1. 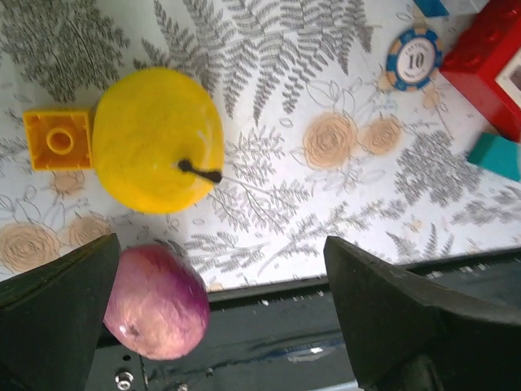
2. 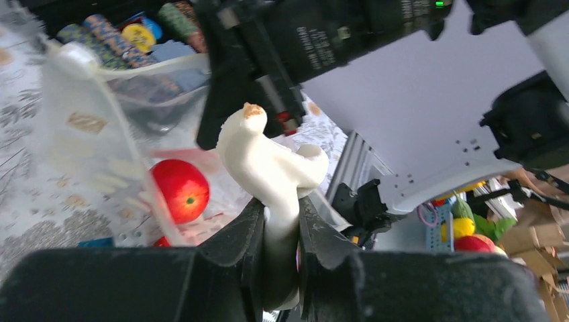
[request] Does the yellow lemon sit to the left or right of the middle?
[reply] right
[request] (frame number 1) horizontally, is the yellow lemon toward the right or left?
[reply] left
